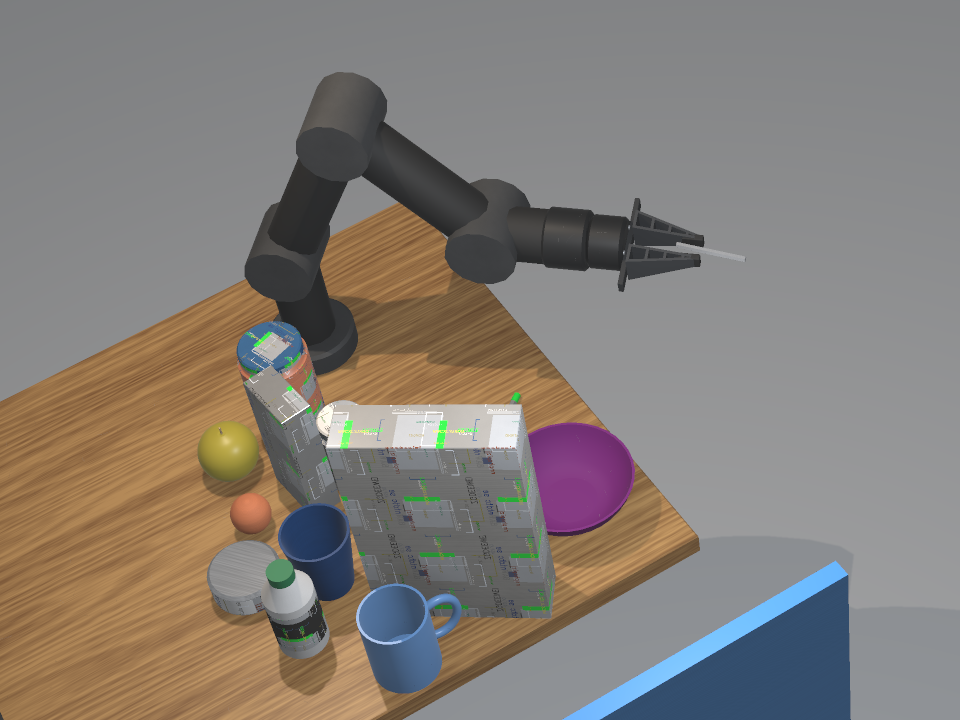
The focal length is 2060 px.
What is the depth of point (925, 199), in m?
3.83
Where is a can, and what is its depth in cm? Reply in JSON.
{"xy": [240, 576], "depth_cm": 232.1}
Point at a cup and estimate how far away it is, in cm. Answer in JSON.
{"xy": [320, 548], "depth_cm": 234.2}
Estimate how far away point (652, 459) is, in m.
3.52
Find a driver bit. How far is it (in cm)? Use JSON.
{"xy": [711, 252], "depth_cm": 230.4}
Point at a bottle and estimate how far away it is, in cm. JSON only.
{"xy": [294, 610], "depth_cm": 221.1}
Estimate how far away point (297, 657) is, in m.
2.28
